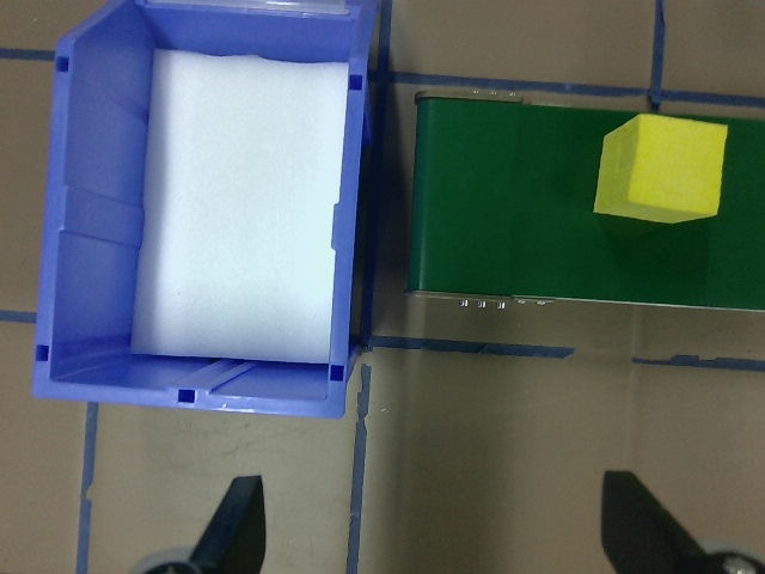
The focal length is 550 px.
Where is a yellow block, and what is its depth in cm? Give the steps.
Position in the image: (660, 173)
Opposite edges: (602, 160), (721, 177)
Span in the image = sqrt((721 - 602)**2 + (177 - 160)**2) = 120 px
Real span ~ 8.0 cm
Distance = focal length * real span / span in the image = 550 * 8.0 / 120 = 36.7 cm
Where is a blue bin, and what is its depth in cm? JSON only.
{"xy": [102, 84], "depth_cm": 39.2}
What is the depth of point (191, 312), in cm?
45.7
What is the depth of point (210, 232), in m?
0.459
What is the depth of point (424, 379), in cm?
48.8
